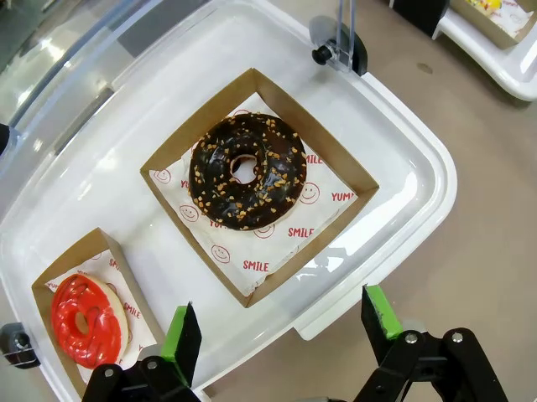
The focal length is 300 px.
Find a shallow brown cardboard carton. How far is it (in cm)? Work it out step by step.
Pixel: (252, 81)
Endpoints: (193, 113), (317, 253)
Apparent span = sqrt((317 - 193)**2 + (253 - 113)**2) = 187 px
Actual span ~ 15.2 cm
Distance from the camera = focal length * actual span / apparent span = 300 * 15.2 / 187 = 24.4 cm
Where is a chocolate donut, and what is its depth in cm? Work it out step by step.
Pixel: (250, 205)
Endpoints: (190, 171), (305, 171)
Apparent span = 305 - 190 = 115 px
Actual span ~ 8.9 cm
Distance from the camera = focal length * actual span / apparent span = 300 * 8.9 / 115 = 23.2 cm
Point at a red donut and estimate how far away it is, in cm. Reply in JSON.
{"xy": [99, 345], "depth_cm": 22.5}
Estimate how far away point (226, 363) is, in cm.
22.1
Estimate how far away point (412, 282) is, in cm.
22.7
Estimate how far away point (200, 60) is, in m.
0.279
